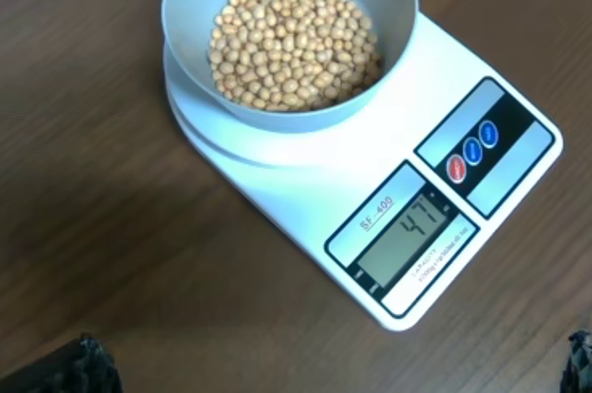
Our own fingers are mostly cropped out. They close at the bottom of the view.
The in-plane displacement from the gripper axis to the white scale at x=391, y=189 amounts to 3 centimeters right and 5 centimeters down.
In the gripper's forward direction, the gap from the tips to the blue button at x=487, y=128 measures 21 centimeters.
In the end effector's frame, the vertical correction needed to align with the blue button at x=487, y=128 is 3 centimeters down.
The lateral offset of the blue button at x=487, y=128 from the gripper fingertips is 8 centimeters right.
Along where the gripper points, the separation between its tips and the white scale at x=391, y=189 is 18 centimeters.
